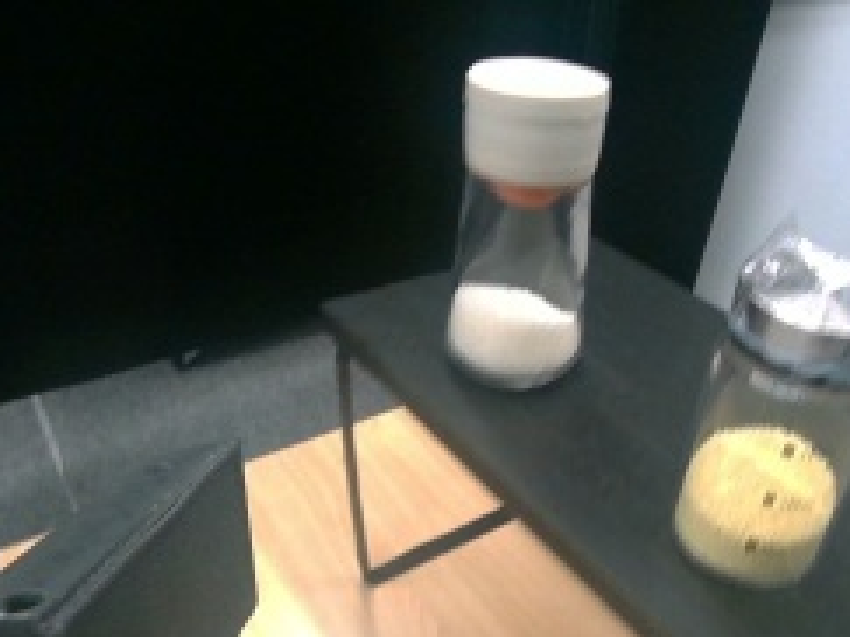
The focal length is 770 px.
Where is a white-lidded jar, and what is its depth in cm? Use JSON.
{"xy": [536, 96], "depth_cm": 30.1}
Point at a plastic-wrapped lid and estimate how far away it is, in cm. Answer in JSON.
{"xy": [823, 316], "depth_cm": 22.5}
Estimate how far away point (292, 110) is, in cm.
162.1
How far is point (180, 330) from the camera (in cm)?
173.0
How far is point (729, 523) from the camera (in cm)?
26.3
